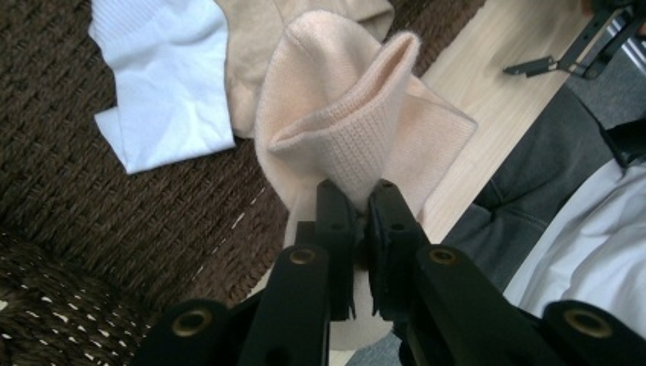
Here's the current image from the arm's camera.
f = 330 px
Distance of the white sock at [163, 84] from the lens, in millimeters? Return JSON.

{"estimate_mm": 242}

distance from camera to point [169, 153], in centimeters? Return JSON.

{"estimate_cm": 24.6}

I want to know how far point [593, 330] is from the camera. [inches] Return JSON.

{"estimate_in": 2.1}

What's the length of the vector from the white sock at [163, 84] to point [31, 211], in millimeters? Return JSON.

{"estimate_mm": 133}

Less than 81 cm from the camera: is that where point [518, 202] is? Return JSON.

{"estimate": true}

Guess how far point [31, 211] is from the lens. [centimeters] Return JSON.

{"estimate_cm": 23.8}

